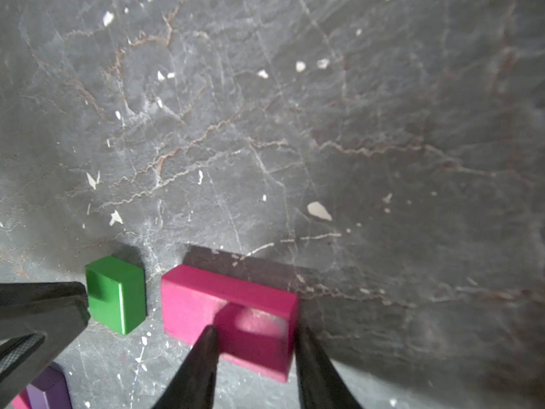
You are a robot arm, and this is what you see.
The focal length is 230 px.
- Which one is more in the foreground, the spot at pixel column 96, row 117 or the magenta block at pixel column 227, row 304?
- the magenta block at pixel column 227, row 304
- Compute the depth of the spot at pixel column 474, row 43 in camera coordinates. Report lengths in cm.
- 6.4 cm
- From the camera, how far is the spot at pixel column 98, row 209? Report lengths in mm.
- 129 mm
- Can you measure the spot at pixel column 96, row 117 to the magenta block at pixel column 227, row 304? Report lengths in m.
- 0.112 m
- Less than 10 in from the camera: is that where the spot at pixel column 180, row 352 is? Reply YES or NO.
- YES
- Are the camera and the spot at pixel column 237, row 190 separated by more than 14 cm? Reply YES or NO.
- NO
